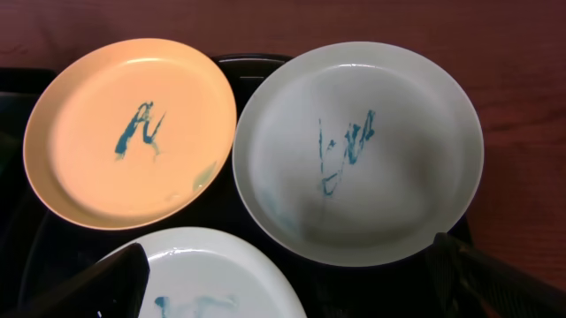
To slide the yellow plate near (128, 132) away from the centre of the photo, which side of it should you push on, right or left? right
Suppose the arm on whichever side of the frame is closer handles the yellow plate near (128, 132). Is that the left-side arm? yes
